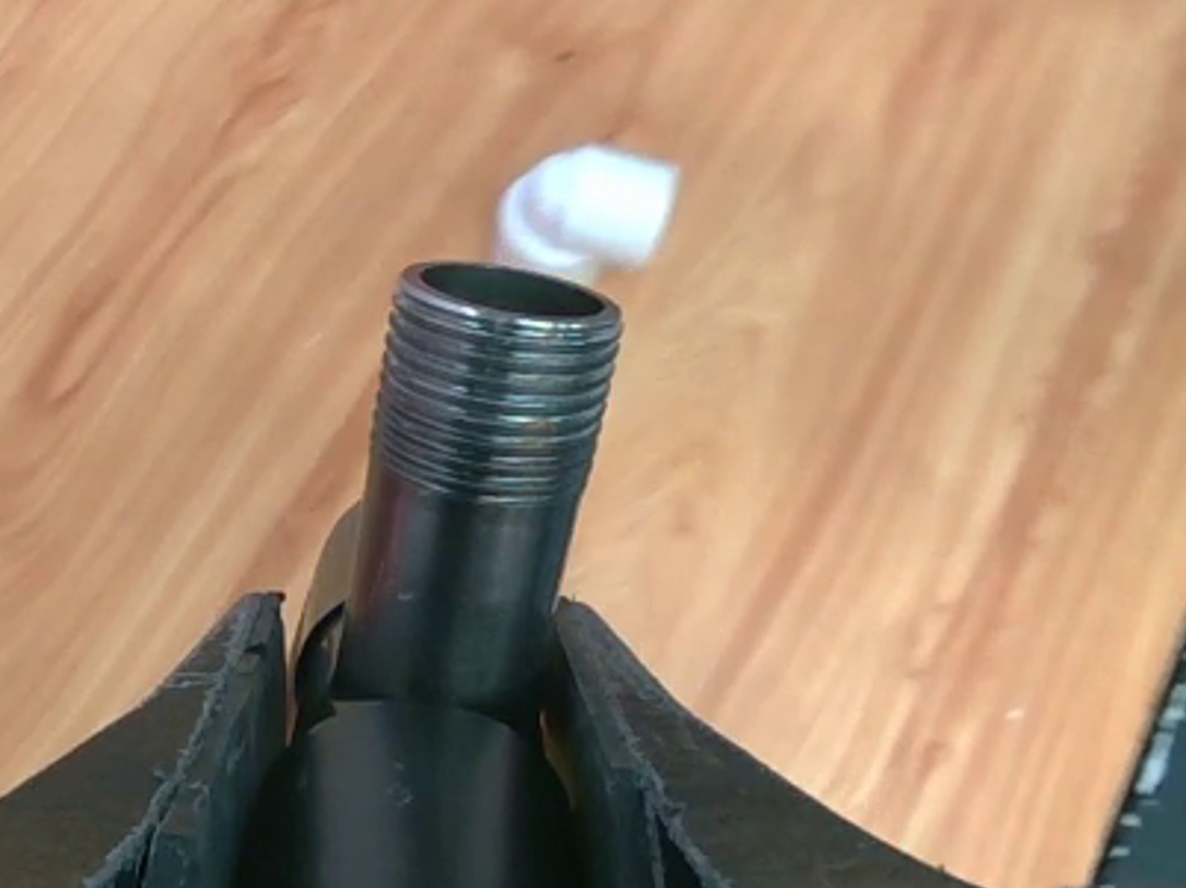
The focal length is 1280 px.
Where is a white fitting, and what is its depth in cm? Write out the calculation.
Position in the image: (591, 202)
Opposite edges: (506, 191), (663, 232)
Apparent size = sqrt((663 - 506)**2 + (232 - 191)**2) = 162 px
Physical size ~ 5.2 cm
Distance = focal length * physical size / apparent size = 1280 * 5.2 / 162 = 41.1 cm
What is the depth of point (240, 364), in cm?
42.2
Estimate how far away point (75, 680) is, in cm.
38.4
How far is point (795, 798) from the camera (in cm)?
9.0
